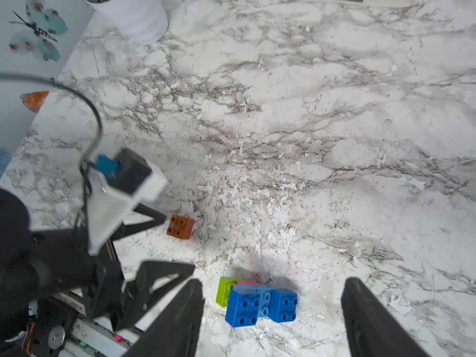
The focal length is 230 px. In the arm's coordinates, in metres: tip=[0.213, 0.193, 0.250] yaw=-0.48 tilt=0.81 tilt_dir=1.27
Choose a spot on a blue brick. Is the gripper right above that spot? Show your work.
Blue brick: pixel (284, 300)
Where the gripper would land: (299, 261)
Error right in the image ~ -0.019 m
Error up in the image ~ -0.042 m
Image right, in the arm's axes = (cos(yaw), sin(yaw)) = (cos(-0.48), sin(-0.48)) = (0.887, -0.462)
Image up, in the arm's axes = (-sin(yaw), cos(yaw)) = (0.462, 0.887)
Move = error right * image right + error up * image up = -0.019 * (0.887, -0.462) + (-0.042) * (0.462, 0.887) = (-0.036, -0.028) m
New position = tip + move = (0.213, 0.193) + (-0.036, -0.028) = (0.177, 0.165) m
Distance to move = sqrt((-0.036)**2 + (-0.028)**2) = 0.046 m
Lined up (within 0.02 m)? 0.046 >= 0.02, so no
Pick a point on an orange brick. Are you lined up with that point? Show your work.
Orange brick: pixel (181, 225)
Where the gripper would land: (299, 261)
Error right in the image ~ -0.181 m
Error up in the image ~ 0.047 m
Image right, in the arm's axes = (cos(yaw), sin(yaw)) = (cos(-0.48), sin(-0.48)) = (0.887, -0.462)
Image up, in the arm's axes = (-sin(yaw), cos(yaw)) = (0.462, 0.887)
Move = error right * image right + error up * image up = -0.181 * (0.887, -0.462) + 0.047 * (0.462, 0.887) = (-0.139, 0.125) m
New position = tip + move = (0.213, 0.193) + (-0.139, 0.125) = (0.074, 0.318) m
Distance to move = sqrt((-0.139)**2 + 0.125**2) = 0.187 m
Lined up (within 0.02 m)? 0.187 >= 0.02, so no
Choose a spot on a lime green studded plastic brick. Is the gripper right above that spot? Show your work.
Lime green studded plastic brick: pixel (226, 282)
Where the gripper would land: (299, 261)
Error right in the image ~ -0.097 m
Error up in the image ~ -0.024 m
Image right, in the arm's axes = (cos(yaw), sin(yaw)) = (cos(-0.48), sin(-0.48)) = (0.887, -0.462)
Image up, in the arm's axes = (-sin(yaw), cos(yaw)) = (0.462, 0.887)
Move = error right * image right + error up * image up = -0.097 * (0.887, -0.462) + (-0.024) * (0.462, 0.887) = (-0.097, 0.024) m
New position = tip + move = (0.213, 0.193) + (-0.097, 0.024) = (0.116, 0.217) m
Distance to move = sqrt((-0.097)**2 + 0.024**2) = 0.100 m
Lined up (within 0.02 m)? 0.100 >= 0.02, so no
